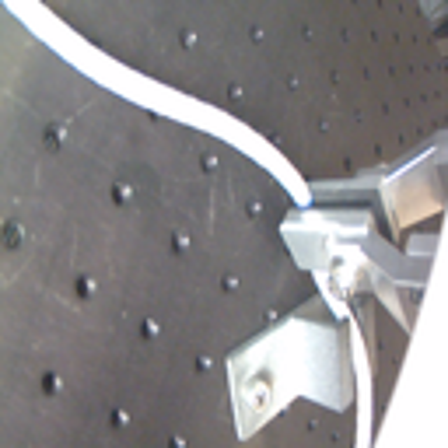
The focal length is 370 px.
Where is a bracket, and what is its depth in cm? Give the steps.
Location: (292, 376)
Edge pixels: (228, 383), (349, 347)
Apparent size = √((349 − 228)² + (383 − 347)²) = 126 px
Real size ≈ 4.8 cm
Depth = focal length × real size ÷ apparent size = 370 × 4.8 ÷ 126 = 14.1 cm
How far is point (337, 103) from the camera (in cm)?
17.8
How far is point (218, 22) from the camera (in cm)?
13.4
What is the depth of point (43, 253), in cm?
9.8
